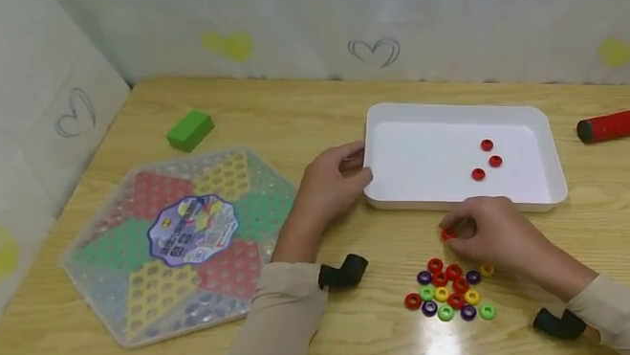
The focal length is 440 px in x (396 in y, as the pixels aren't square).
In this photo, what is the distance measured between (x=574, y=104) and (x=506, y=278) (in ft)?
1.20

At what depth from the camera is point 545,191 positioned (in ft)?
1.89

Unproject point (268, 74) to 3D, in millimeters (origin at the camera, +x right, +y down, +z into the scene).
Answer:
(-77, -193, 764)

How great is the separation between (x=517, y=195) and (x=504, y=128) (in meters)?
0.12

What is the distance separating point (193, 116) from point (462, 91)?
1.408 feet

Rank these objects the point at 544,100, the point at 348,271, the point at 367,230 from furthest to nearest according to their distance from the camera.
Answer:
the point at 544,100 → the point at 367,230 → the point at 348,271

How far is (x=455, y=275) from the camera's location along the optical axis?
519 millimetres

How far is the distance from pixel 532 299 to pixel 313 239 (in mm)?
273

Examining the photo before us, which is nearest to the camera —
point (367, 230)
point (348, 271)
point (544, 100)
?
point (348, 271)

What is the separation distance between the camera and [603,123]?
0.60 m

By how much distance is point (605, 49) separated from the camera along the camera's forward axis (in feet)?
2.02

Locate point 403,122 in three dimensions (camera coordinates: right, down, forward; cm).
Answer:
(12.6, -8.8, 62.5)

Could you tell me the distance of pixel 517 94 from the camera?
0.69 meters

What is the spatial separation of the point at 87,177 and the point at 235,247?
0.25 metres

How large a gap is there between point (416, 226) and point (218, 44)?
428 millimetres

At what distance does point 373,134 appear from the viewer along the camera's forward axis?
0.62m

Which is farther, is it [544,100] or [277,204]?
[544,100]

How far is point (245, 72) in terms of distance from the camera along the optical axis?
76.4 cm

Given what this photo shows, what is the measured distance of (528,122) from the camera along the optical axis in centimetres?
61.7

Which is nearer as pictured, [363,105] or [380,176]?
[380,176]

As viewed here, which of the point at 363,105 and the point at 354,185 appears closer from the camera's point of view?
the point at 354,185

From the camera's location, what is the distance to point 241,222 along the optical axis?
59.4 centimetres

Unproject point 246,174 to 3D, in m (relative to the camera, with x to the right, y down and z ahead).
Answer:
(-0.090, -0.007, 0.634)
